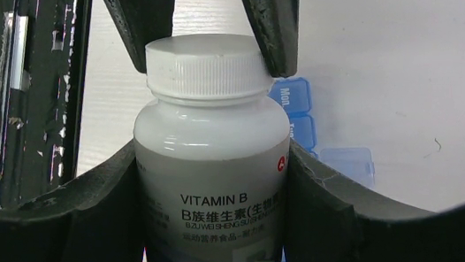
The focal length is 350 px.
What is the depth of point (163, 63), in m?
0.09
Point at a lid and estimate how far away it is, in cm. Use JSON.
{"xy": [210, 66], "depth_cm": 8.8}
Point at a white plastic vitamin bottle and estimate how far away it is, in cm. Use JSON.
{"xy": [212, 138], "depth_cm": 9.1}
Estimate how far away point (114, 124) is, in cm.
30.8
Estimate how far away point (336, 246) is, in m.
0.07
